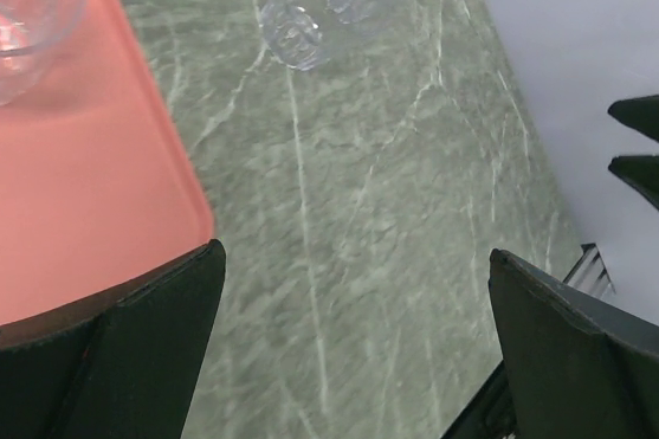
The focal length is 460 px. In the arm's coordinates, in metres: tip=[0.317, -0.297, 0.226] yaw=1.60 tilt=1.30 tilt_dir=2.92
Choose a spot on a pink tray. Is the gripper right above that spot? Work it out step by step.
Pink tray: at (99, 198)
Where the gripper would land: (150, 302)
Offset right in the picture ≈ -0.042 m
Offset up in the picture ≈ 0.061 m
Picture right, in the arm's axes = (cos(yaw), sin(yaw)) = (cos(1.60), sin(1.60)) = (-0.029, 1.000)
Picture up, in the arm's axes = (-sin(yaw), cos(yaw)) = (-1.000, -0.029)
Move = offset right × picture right + offset up × picture up = -0.042 × (-0.029, 1.000) + 0.061 × (-1.000, -0.029) = (-0.060, -0.044) m
New position = tip + move = (0.317, -0.297) + (-0.060, -0.044) = (0.257, -0.341) m
Distance to move = √((-0.060)² + (-0.044)²) = 0.074 m
Lined up (within 0.02 m)? 0.074 ≥ 0.02, so no
